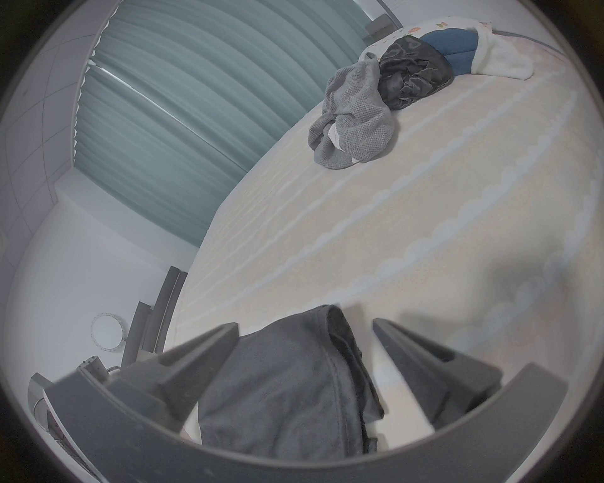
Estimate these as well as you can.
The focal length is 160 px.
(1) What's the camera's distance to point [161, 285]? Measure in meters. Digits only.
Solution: 1.901
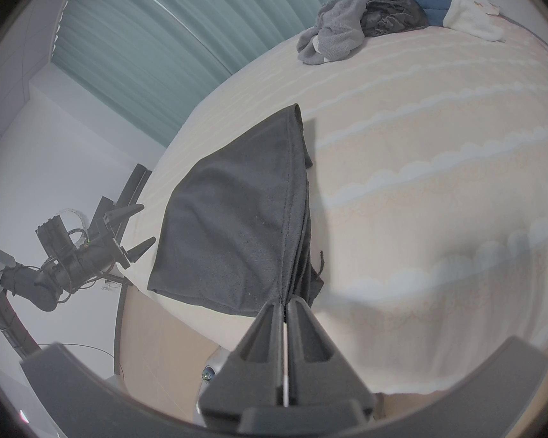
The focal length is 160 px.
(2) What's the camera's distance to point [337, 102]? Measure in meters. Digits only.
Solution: 0.178
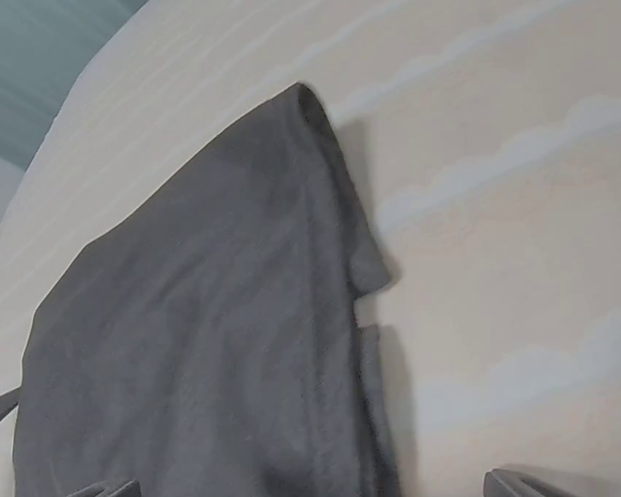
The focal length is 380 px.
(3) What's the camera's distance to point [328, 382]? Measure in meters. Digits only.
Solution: 0.117
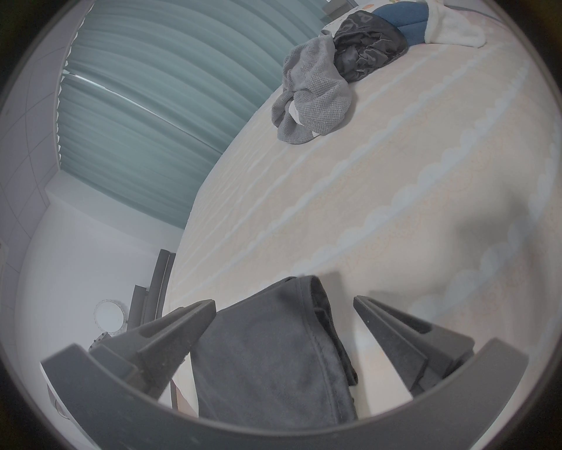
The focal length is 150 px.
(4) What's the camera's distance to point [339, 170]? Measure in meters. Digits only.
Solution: 0.159
